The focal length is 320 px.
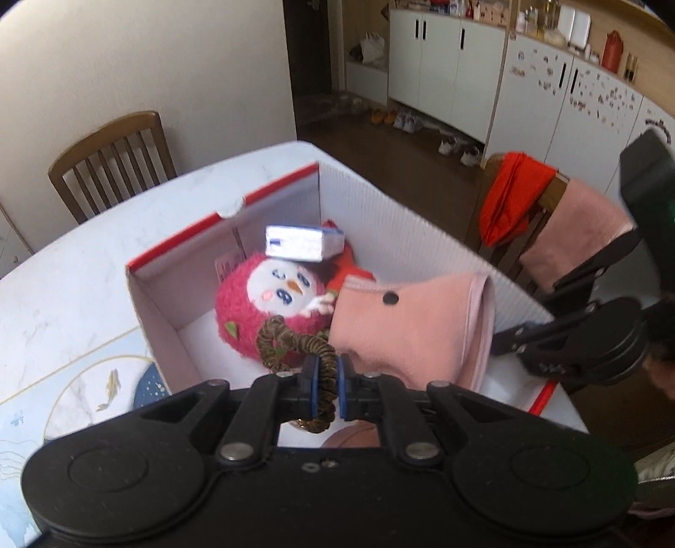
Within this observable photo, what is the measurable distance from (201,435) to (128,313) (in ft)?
1.06

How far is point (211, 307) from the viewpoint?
309 mm

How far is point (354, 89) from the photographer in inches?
97.81

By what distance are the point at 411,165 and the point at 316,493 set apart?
79.01 inches

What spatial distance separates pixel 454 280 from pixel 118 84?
115.4cm

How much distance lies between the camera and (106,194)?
898 millimetres

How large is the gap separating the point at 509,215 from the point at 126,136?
111.8 cm

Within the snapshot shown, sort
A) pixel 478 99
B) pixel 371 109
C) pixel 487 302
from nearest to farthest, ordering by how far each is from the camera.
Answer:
pixel 487 302
pixel 478 99
pixel 371 109

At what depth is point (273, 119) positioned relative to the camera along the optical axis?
1.15 metres

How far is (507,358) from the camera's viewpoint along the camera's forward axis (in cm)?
23.0

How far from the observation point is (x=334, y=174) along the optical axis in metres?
0.29

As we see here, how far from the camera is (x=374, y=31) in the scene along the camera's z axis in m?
1.95

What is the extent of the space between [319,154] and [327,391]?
0.46 meters

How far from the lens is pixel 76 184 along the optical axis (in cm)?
78.8

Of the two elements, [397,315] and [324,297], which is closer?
[397,315]

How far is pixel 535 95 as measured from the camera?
117.6cm

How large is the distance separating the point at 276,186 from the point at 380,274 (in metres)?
0.13

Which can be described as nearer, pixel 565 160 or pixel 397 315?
pixel 397 315

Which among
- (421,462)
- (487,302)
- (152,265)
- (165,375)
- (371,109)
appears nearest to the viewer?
(421,462)

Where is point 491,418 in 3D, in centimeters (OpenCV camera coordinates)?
(4.7, 3.9, 7.8)

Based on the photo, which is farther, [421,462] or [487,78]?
[487,78]

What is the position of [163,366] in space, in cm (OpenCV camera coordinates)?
(-10.3, 4.9, 17.0)

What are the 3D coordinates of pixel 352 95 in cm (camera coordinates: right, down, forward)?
(18.9, -174.8, 248.7)
